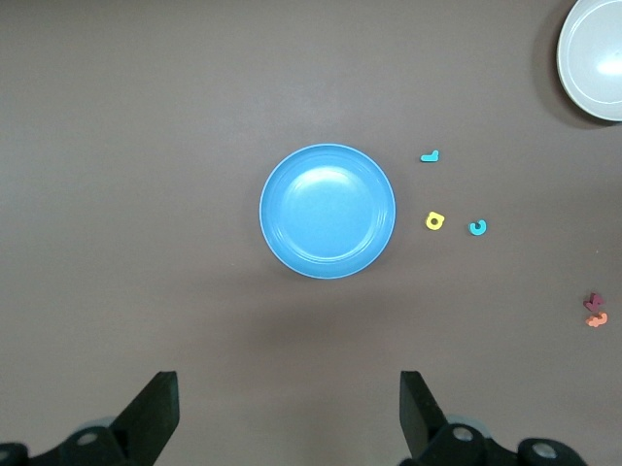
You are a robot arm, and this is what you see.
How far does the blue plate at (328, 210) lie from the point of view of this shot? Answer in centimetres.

approximately 56.5 centimetres

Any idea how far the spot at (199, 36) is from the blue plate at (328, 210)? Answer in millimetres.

approximately 308 millimetres

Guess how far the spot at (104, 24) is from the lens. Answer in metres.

approximately 0.527 metres

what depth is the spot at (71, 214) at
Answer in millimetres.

approximately 566 millimetres

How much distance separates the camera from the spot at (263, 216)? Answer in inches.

approximately 21.7 inches

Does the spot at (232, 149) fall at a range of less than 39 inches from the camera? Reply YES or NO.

YES

